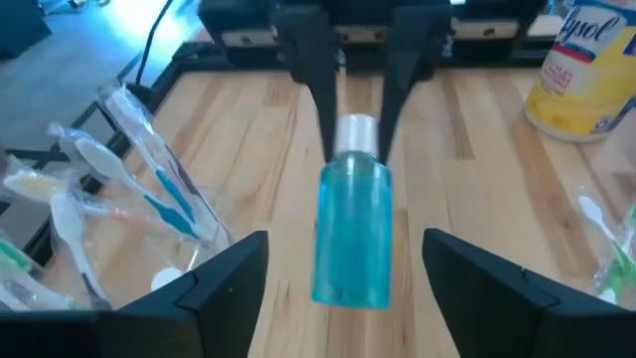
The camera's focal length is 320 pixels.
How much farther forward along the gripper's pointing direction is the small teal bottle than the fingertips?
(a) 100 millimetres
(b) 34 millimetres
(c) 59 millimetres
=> b
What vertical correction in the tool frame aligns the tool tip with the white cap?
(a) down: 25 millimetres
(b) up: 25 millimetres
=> b
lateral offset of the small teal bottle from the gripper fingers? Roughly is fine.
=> right: 5 millimetres
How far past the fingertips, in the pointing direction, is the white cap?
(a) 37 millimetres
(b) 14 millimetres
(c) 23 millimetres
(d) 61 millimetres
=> d
